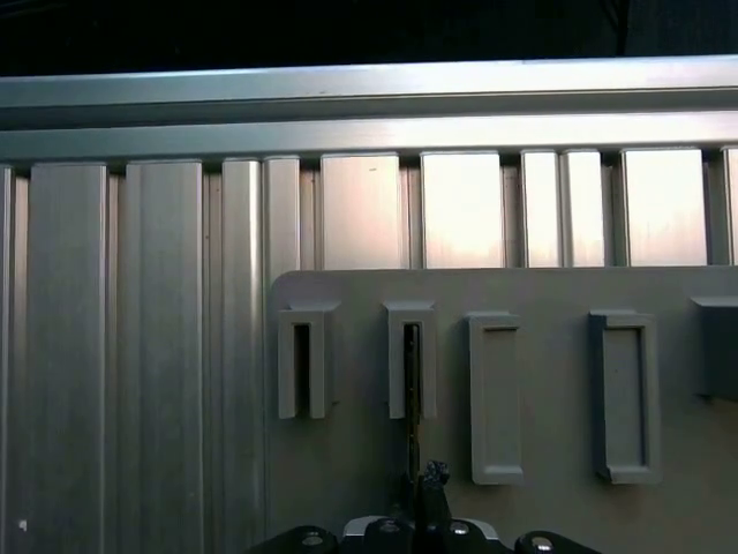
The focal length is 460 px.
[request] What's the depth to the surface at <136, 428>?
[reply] 178 mm.
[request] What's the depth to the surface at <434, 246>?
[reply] 179 mm.
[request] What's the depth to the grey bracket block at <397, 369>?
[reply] 154 mm.
